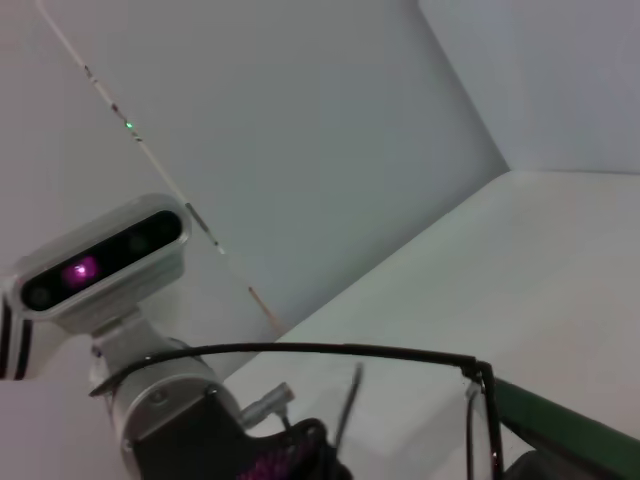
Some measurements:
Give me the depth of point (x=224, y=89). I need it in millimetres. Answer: 685 millimetres
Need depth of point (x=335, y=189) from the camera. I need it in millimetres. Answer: 752 millimetres
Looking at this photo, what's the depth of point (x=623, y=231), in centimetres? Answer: 55.6 centimetres
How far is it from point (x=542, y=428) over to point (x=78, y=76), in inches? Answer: 22.1 inches
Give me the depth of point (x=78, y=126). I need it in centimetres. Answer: 63.9 centimetres
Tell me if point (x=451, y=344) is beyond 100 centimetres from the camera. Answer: no
